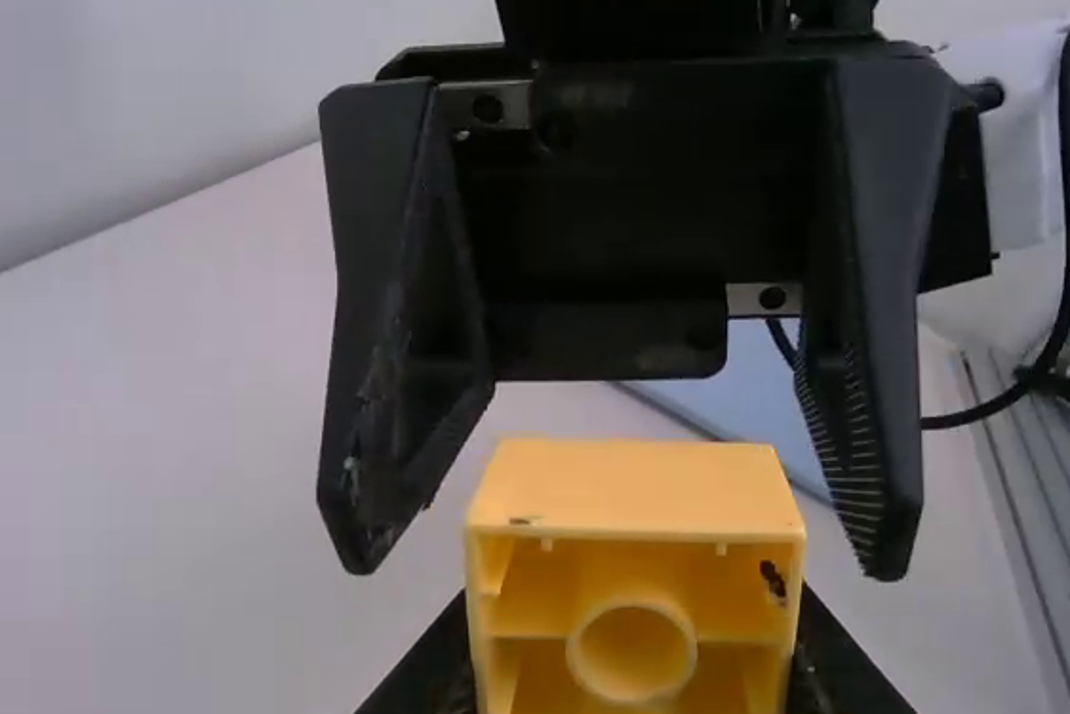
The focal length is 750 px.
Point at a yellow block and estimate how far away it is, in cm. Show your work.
Position in the image: (636, 515)
Opposite edges: (469, 618), (798, 618)
Span in the image = 798 − 469 = 329 px
Physical span ≈ 3.2 cm
Distance = focal length × physical span ÷ span in the image = 750 × 3.2 ÷ 329 = 7.3 cm
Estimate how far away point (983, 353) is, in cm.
88.2
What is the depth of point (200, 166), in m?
0.517
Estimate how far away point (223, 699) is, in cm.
27.8
